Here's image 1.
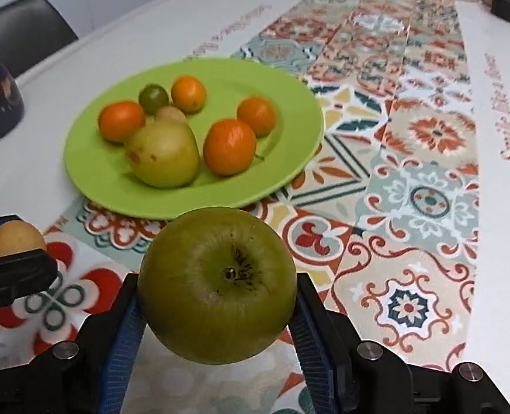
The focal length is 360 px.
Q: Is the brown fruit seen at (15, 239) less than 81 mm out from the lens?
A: No.
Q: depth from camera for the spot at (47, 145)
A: 309 mm.
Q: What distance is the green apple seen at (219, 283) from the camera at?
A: 88 mm.
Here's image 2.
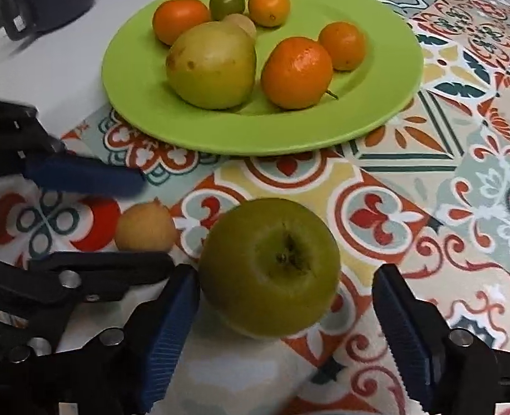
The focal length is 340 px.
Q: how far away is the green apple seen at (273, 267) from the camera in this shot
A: 103 mm.
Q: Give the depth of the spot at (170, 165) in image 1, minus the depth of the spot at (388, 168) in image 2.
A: 57 mm.
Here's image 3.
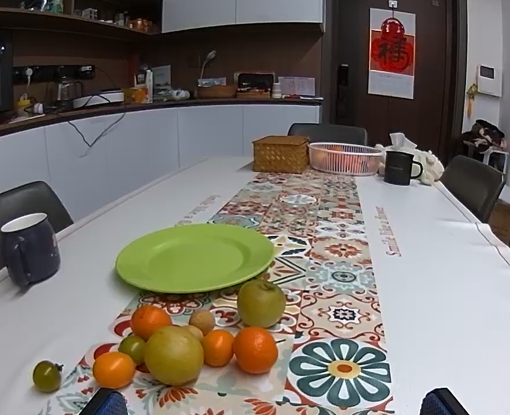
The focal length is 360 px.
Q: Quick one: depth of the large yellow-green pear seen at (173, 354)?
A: 255 mm.
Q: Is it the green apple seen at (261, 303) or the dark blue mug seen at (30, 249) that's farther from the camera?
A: The dark blue mug.
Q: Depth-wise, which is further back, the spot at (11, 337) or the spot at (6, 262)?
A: The spot at (6, 262).
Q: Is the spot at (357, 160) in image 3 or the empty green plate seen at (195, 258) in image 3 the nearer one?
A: The empty green plate seen at (195, 258) in image 3.
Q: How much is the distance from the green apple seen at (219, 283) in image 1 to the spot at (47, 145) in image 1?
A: 305 mm.
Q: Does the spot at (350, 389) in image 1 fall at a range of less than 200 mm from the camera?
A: Yes.
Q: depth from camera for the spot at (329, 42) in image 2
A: 189 mm.
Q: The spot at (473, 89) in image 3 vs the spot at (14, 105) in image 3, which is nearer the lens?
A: The spot at (14, 105) in image 3.
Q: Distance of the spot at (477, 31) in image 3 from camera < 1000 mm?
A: No.
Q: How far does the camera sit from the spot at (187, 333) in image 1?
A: 86 mm.
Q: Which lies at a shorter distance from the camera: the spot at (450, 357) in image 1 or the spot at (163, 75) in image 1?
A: The spot at (450, 357) in image 1.
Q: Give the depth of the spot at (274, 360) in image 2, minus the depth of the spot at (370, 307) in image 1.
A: -70 mm.
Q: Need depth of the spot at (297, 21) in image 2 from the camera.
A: 239 mm.
